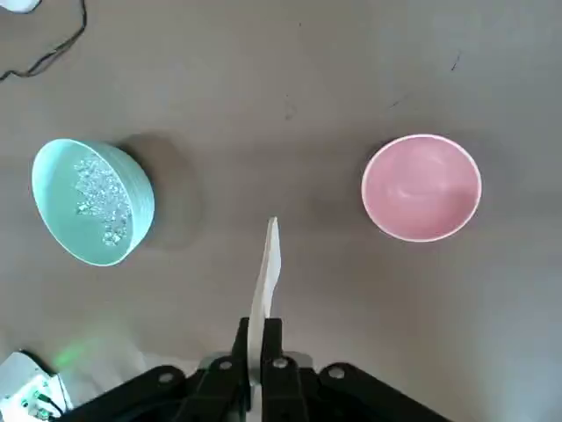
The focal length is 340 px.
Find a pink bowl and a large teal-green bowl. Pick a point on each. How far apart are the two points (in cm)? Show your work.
Pink bowl: pixel (421, 186), depth ~ 40.6 cm
Large teal-green bowl: pixel (92, 200), depth ~ 56.8 cm
Gap across the image ~ 48.6 cm
Depth gap = 56.8 - 40.6 = 16.2 cm
Distance = sqrt(gap across the image**2 + depth gap**2) = sqrt(48.6**2 + 16.2**2) = 51.2 cm
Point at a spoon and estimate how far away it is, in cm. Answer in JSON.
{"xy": [265, 273], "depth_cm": 18.9}
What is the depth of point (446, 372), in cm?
48.6
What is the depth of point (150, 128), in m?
0.528
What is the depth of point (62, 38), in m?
0.528
